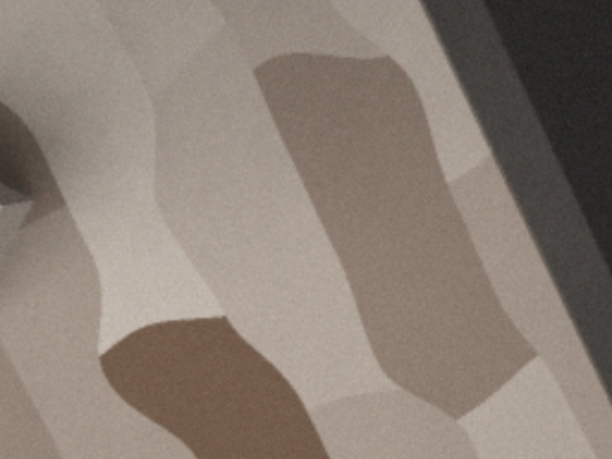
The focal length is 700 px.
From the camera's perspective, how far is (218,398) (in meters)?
0.252

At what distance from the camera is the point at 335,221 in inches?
9.82

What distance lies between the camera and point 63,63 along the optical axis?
0.237 metres

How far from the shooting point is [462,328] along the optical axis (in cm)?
25.7

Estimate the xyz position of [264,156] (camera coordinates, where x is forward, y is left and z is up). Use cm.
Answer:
(24.5, 1.5, 2.6)

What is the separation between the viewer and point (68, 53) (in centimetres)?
23.7

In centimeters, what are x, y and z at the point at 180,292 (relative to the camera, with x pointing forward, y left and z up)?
(24.8, 4.4, -2.2)

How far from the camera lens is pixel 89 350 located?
0.811ft

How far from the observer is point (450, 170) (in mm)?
251

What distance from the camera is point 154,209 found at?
244 millimetres

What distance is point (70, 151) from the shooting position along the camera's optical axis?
0.788 ft
